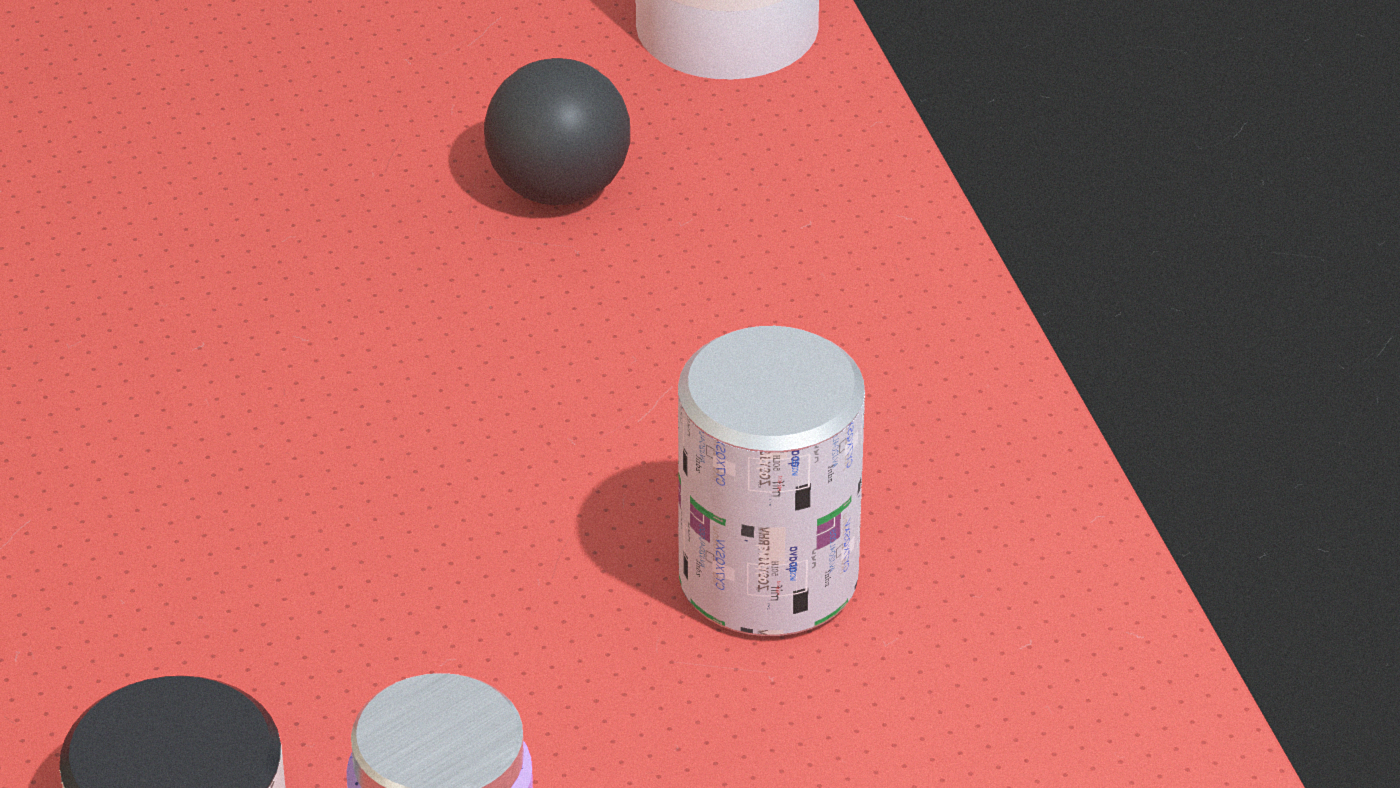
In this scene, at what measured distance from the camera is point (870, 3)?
360.9cm

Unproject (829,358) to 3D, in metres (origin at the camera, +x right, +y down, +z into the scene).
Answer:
(0.052, -0.014, 1.658)

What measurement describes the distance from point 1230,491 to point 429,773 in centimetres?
178.4

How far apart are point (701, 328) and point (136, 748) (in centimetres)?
36.2

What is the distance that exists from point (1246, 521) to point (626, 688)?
4.962 ft

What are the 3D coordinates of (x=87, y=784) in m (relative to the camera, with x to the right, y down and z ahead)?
(-0.233, 0.149, 1.588)

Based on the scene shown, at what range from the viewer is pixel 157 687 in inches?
64.02

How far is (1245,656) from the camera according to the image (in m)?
3.016

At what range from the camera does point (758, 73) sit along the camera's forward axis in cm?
197.6

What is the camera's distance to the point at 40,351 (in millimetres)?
1828

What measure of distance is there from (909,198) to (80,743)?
1.655 ft

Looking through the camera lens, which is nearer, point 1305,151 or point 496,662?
point 496,662

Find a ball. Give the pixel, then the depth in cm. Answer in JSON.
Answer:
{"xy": [557, 131], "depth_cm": 185.8}

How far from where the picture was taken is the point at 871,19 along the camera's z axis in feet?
11.783

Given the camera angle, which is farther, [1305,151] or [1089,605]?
[1305,151]

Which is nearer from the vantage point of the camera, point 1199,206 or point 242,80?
point 242,80

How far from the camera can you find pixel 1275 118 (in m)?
3.488

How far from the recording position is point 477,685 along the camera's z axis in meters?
1.464
